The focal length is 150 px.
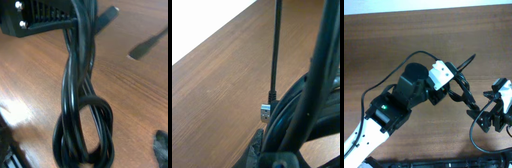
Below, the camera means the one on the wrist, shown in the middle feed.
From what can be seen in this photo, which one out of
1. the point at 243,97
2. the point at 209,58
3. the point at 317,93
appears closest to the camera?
the point at 317,93

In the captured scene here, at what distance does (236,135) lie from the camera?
0.388 m

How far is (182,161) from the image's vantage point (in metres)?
0.380

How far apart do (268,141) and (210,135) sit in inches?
14.20

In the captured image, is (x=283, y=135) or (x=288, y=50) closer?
(x=283, y=135)

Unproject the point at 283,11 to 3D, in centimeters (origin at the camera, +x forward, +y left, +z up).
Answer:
(66.4, -12.4, 32.6)

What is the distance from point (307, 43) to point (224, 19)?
0.367 metres

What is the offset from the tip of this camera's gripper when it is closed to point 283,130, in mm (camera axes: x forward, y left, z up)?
(-16, -3, 10)

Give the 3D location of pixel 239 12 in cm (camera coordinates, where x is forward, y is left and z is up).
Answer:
(70.1, 7.3, 32.5)

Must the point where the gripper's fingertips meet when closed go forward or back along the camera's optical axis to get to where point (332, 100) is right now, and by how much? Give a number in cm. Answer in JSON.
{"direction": "back", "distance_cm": 1.8}

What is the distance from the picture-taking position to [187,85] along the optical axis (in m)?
0.511

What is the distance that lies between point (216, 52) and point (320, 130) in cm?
55.4

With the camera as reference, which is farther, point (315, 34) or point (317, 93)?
point (315, 34)

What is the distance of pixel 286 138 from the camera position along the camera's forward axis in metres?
0.073

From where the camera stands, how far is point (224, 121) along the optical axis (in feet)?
1.366

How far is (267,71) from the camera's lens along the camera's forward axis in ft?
1.596

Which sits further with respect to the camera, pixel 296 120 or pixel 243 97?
pixel 243 97

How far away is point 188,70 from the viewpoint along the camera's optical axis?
0.548m

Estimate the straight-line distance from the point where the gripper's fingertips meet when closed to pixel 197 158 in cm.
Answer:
34.8

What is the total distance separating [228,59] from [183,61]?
0.548ft

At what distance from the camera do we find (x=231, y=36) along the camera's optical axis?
61.9cm

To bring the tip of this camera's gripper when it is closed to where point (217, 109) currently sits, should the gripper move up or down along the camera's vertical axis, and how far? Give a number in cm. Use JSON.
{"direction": "down", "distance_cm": 3.9}

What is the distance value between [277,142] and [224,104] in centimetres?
38.3

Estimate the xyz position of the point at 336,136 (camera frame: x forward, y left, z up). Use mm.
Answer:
(339, -193, -127)

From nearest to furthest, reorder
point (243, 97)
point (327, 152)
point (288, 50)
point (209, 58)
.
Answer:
point (327, 152) → point (243, 97) → point (288, 50) → point (209, 58)

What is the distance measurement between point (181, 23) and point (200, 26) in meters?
0.073

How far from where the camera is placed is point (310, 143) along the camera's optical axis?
1.129 ft
